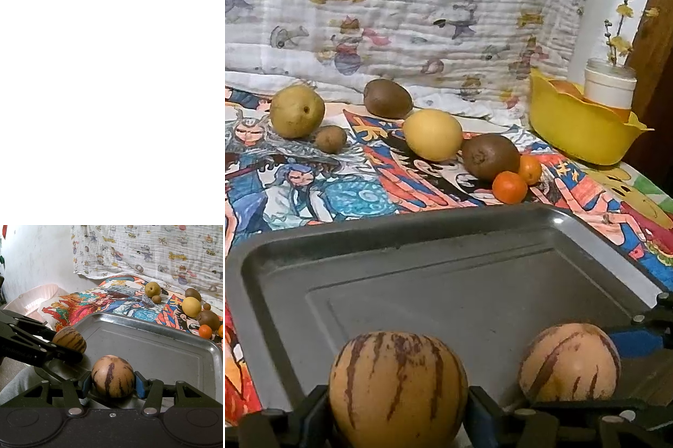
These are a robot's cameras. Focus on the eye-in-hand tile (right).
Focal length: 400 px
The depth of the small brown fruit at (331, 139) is 36cm.
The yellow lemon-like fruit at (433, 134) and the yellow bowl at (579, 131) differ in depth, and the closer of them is the yellow lemon-like fruit.
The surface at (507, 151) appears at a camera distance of 41cm.
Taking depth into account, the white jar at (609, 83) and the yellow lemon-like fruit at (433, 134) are 32cm apart.
